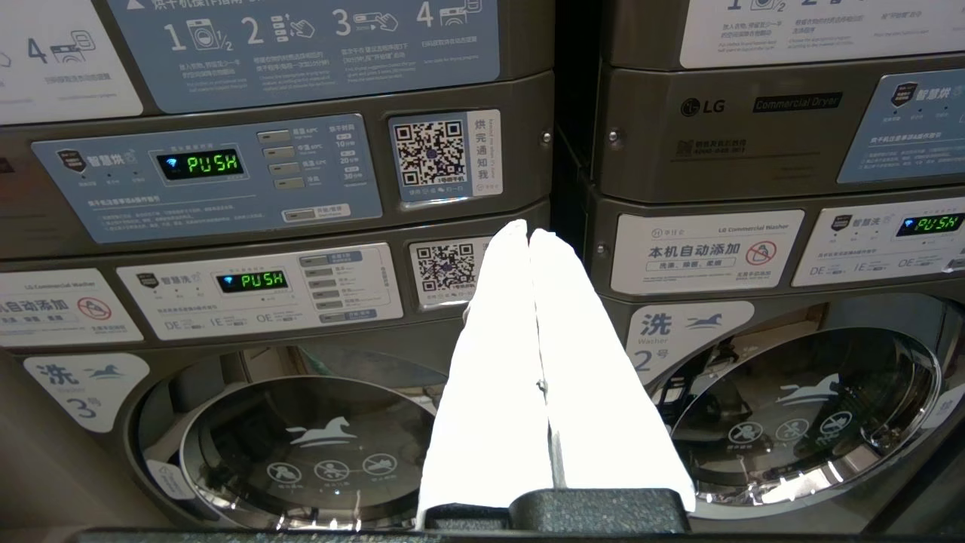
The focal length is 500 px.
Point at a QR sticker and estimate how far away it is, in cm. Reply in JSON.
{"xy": [430, 142], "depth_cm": 45.1}
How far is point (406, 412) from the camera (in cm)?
70.7
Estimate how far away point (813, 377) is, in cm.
71.6
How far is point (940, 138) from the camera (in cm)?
46.4
